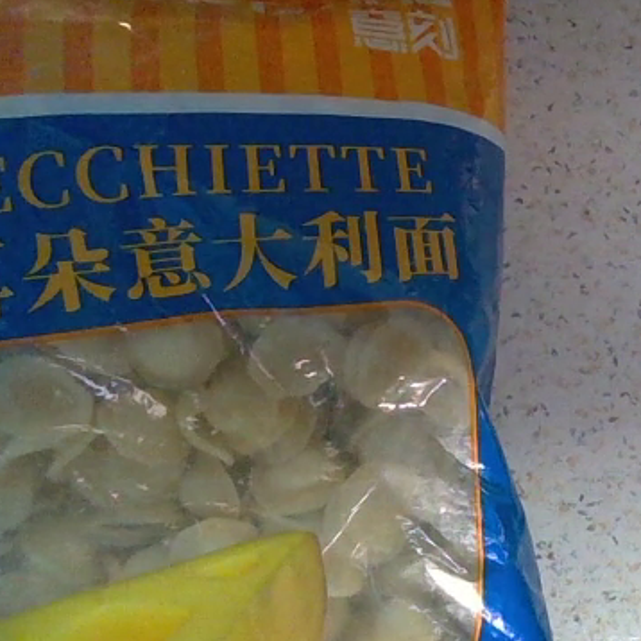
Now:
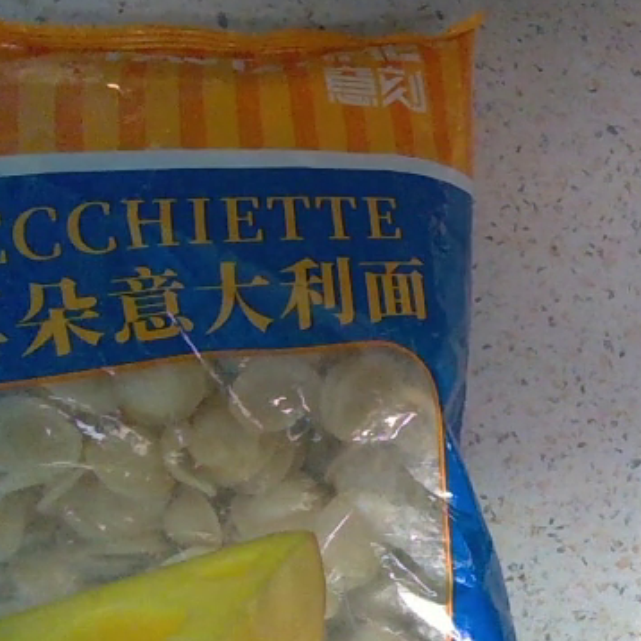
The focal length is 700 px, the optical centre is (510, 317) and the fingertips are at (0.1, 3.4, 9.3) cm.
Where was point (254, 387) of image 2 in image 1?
[276, 349]
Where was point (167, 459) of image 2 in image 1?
[183, 424]
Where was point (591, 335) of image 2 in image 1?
[625, 305]
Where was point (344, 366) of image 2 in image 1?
[371, 327]
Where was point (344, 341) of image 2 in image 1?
[371, 300]
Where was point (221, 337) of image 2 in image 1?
[240, 294]
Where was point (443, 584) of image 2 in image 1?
[473, 561]
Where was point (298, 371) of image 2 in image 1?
[321, 332]
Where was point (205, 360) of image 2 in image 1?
[223, 319]
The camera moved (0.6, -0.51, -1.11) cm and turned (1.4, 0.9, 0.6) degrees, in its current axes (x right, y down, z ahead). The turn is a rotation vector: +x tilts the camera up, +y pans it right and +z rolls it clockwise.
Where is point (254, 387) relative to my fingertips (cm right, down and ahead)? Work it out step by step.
Same point in image 1: (276, 349)
Lens distortion: small
With the camera's turn undone = (276, 349) rotated by (-1.4, -0.9, -0.6) degrees = (264, 369)
Disparity in y = 369 - 387 = -18 px
Pixels from centre = 369 - 317 = 52 px
Depth = (focal length * move down - pixels from centre * move ahead) / disparity = (700 * (-0.51) - 52 * (-1.11)) / (-18) = (-357 - (-57.72)) / (-18) = -299.28 / (-18) = 16.6 cm
Right of the camera = (x - centre x) * depth / focal length = (254 - 510) * 16.6 / 700 = -6.1 cm
Down from the camera = (y - centre y) * depth / focal length = (387 - 317) * 16.6 / 700 = 1.7 cm
From the fingertips = (right, down, depth) - fingertips = (-6.1, 1.7, 16.6) - (0.1, 3.4, 9.3) = (-6.2, -1.7, 7.3) cm
Would closing now pinch that exact spot? no
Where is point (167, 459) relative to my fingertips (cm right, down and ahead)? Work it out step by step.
Same point in image 1: (183, 424)
Lens distortion: small
With the camera's turn undone = (183, 424) rotated by (-1.4, -0.9, -0.6) degrees = (169, 446)
Disparity in y = 446 - 459 = -13 px
Pixels from centre = 446 - 317 = 129 px
Depth = (focal length * move down - pixels from centre * move ahead) / disparity = (700 * (-0.51) - 129 * (-1.11)) / (-13) = (-357 - (-143.19)) / (-13) = -213.81 / (-13) = 16.4 cm
Right of the camera = (x - centre x) * depth / focal length = (167 - 510) * 16.4 / 700 = -8.0 cm
Down from the camera = (y - centre y) * depth / focal length = (459 - 317) * 16.4 / 700 = 3.3 cm
From the fingertips = (right, down, depth) - fingertips = (-8.0, 3.3, 16.4) - (0.1, 3.4, 9.3) = (-8.1, -0.1, 7.1) cm
Would closing now pinch that exact spot? no
